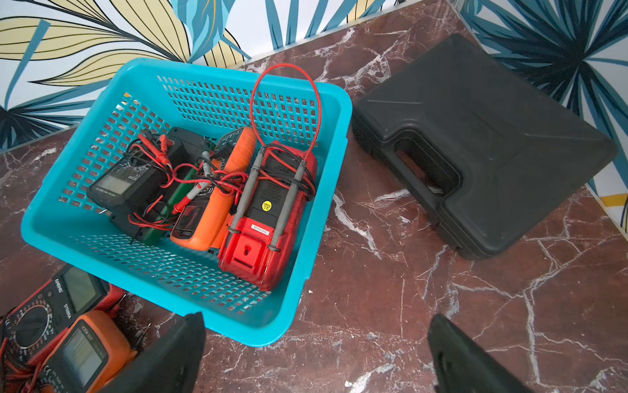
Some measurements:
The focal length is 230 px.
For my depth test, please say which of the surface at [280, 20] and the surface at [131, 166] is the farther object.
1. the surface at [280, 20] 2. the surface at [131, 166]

1.

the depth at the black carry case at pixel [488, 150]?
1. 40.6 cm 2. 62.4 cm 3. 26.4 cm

3.

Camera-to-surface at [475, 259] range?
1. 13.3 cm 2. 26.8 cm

2.

